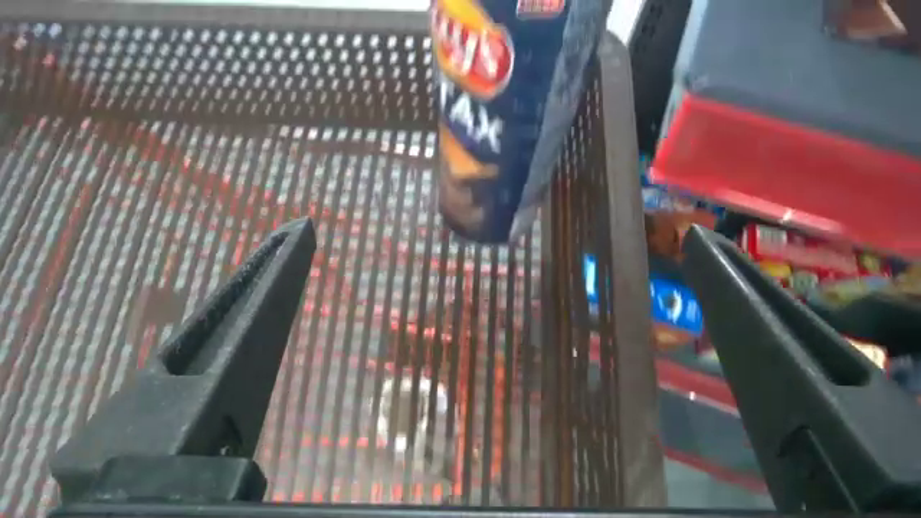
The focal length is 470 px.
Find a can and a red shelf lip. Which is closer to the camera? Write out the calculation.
Can: at (513, 45), depth: about 15.4 cm
Red shelf lip: at (803, 177), depth: about 20.2 cm
Comparison: 15.4 < 20.2
Closer: can
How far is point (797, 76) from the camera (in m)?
0.20
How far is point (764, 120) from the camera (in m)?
0.20
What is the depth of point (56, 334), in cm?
28.8
